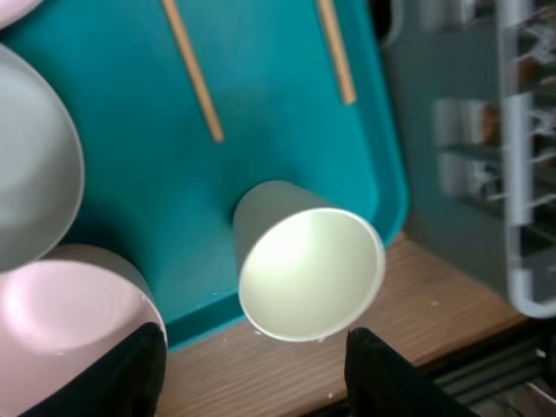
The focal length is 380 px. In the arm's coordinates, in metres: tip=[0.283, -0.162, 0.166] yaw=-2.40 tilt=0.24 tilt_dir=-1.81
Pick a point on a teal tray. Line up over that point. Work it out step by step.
Teal tray: at (169, 180)
Going straight down, the gripper lands at: (205, 181)
Gap right in the picture ≈ -0.023 m
Gap up in the picture ≈ 0.002 m
Picture right, in the arm's axes = (cos(yaw), sin(yaw)) = (cos(-2.40), sin(-2.40)) = (-0.737, -0.675)
Picture up, in the arm's axes = (-sin(yaw), cos(yaw)) = (0.675, -0.737)
Move = gap right * picture right + gap up * picture up = -0.023 * (-0.737, -0.675) + 0.002 * (0.675, -0.737) = (0.018, 0.014) m
New position = tip + move = (0.283, -0.162) + (0.018, 0.014) = (0.301, -0.148) m
Distance to move = sqrt(0.018^2 + 0.014^2) = 0.023 m
Lined up before the move (within 0.02 m)? 0.023 >= 0.02, so no
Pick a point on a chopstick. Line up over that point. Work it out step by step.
Chopstick: at (205, 104)
Going straight down, the gripper lands at: (205, 181)
Gap right in the picture ≈ 0.001 m
Gap up in the picture ≈ 0.050 m
Picture right, in the arm's axes = (cos(yaw), sin(yaw)) = (cos(-2.40), sin(-2.40)) = (-0.737, -0.675)
Picture up, in the arm's axes = (-sin(yaw), cos(yaw)) = (0.675, -0.737)
Move = gap right * picture right + gap up * picture up = 0.001 * (-0.737, -0.675) + 0.050 * (0.675, -0.737) = (0.033, -0.038) m
New position = tip + move = (0.283, -0.162) + (0.033, -0.038) = (0.316, -0.200) m
Distance to move = sqrt(0.033^2 + (-0.038)^2) = 0.050 m
Lined up before the move (within 0.02 m)? 0.050 >= 0.02, so no
